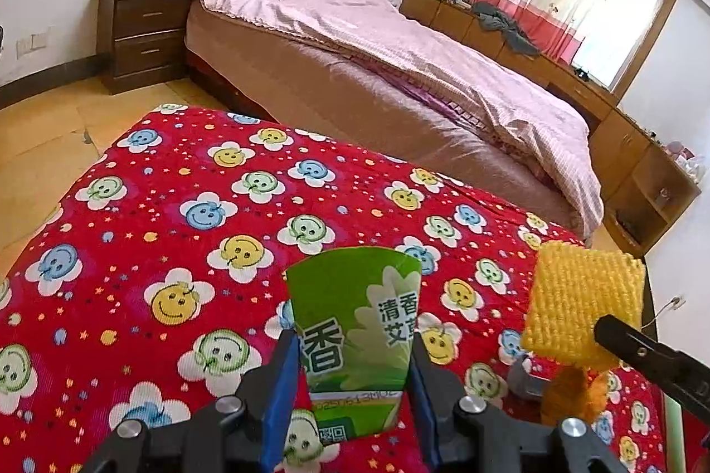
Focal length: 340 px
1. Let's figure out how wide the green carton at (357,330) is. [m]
0.037 m, roughly.
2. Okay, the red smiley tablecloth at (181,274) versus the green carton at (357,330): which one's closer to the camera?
The green carton.
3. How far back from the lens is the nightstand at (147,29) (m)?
It's roughly 1.101 m from the lens.
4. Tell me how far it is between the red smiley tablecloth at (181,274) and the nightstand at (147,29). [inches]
It's about 63.8 in.
